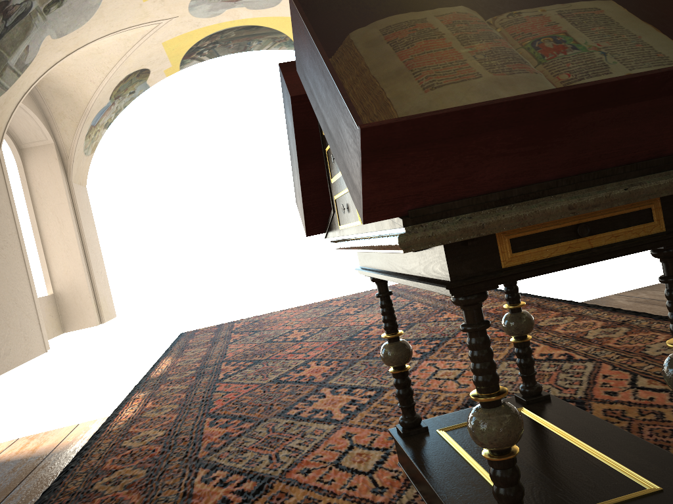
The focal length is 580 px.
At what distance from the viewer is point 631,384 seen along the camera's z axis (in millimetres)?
3304

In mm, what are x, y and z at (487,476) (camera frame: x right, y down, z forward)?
(569, 799, 2188)

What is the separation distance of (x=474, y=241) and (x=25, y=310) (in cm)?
1205

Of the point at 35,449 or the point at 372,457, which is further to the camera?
the point at 35,449

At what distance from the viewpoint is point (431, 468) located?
2.37 metres

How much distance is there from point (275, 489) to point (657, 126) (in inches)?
92.9

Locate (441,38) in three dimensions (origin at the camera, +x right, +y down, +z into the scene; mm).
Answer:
(272, -582, 1503)

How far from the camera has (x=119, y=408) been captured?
213 inches

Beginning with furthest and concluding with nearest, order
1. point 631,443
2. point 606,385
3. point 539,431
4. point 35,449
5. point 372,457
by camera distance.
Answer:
point 35,449 → point 606,385 → point 372,457 → point 539,431 → point 631,443

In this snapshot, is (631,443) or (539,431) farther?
(539,431)

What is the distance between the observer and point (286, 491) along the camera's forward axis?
286 centimetres

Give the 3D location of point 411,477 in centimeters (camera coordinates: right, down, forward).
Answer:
(34, 98, 267)

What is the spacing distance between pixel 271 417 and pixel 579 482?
2.53 meters

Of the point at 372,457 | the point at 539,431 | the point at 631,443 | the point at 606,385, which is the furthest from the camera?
the point at 606,385

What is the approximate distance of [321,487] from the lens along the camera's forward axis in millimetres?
2818

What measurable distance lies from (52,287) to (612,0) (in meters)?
17.1

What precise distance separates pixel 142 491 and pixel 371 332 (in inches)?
144

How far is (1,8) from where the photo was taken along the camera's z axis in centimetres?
995

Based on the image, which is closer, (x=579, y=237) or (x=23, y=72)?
(x=579, y=237)

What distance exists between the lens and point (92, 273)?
16.8 metres

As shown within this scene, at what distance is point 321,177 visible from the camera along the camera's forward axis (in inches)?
104

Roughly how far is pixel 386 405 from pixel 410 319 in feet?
10.2

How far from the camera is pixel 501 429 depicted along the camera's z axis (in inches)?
62.4
